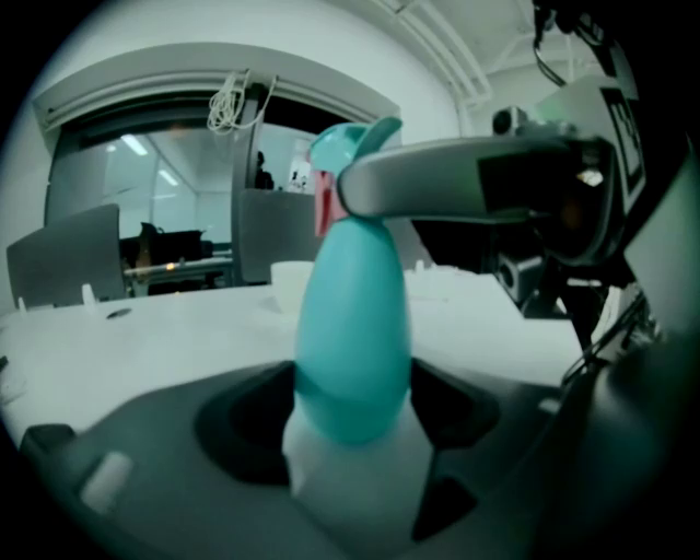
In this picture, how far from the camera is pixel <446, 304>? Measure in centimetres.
33.5cm
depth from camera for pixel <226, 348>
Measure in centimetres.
16.4cm
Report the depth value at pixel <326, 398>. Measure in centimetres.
6.6cm
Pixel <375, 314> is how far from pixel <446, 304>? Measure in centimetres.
33.9cm
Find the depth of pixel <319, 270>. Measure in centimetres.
7.4cm
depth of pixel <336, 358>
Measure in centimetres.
6.5cm
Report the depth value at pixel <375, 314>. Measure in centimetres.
6.5cm
